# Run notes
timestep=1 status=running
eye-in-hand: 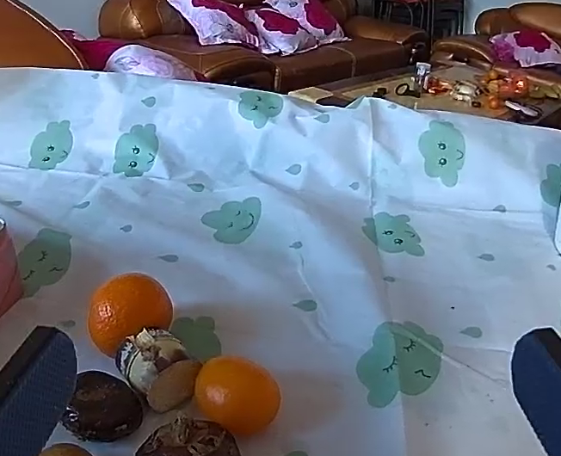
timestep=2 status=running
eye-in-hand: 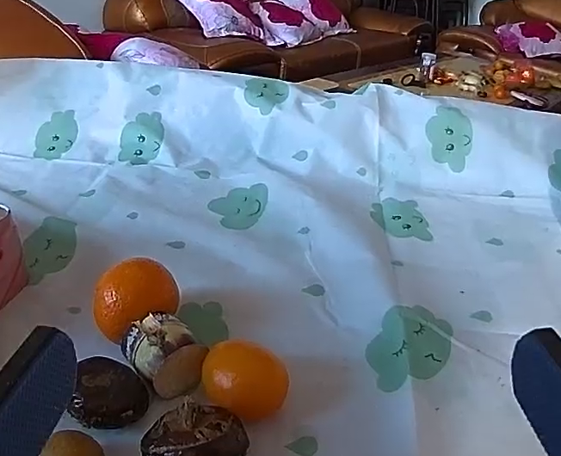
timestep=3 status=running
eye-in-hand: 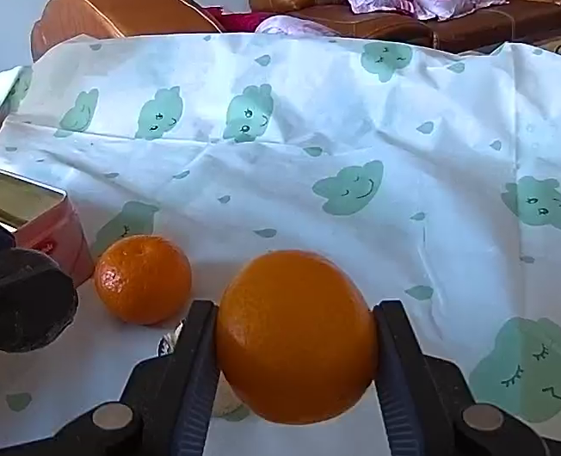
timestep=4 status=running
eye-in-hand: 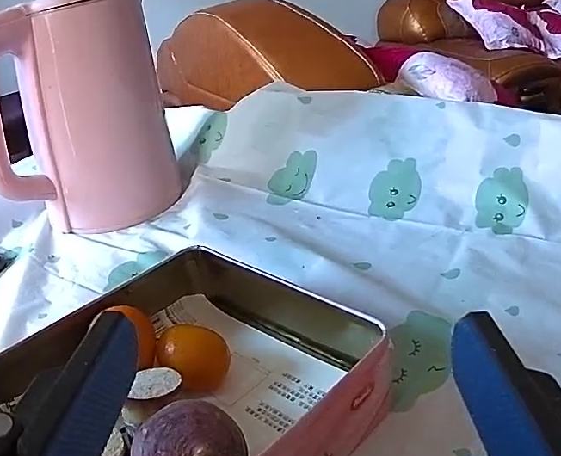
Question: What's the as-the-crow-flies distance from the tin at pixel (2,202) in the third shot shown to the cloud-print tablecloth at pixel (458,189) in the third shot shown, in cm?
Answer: 31

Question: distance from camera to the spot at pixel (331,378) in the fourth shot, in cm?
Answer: 27

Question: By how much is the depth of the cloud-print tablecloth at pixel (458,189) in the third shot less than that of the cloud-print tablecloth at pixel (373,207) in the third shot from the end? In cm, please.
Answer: 10

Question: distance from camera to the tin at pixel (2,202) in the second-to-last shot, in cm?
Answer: 34

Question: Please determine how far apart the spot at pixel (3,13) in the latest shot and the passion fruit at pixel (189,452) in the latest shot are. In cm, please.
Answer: 36

